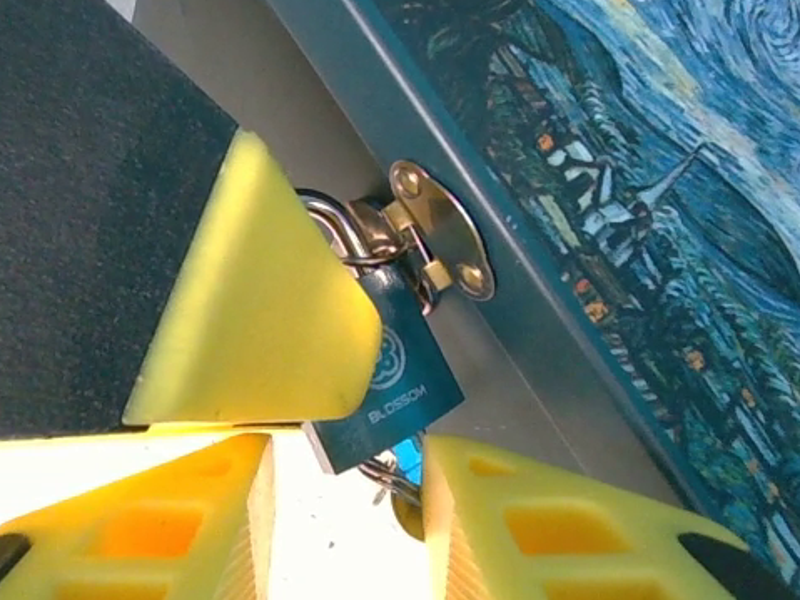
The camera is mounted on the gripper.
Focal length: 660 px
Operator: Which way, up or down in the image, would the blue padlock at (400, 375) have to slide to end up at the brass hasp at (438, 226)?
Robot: Up
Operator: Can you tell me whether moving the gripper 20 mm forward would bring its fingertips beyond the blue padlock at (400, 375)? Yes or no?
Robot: Yes
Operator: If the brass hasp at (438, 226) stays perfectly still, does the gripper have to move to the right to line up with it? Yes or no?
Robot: Yes
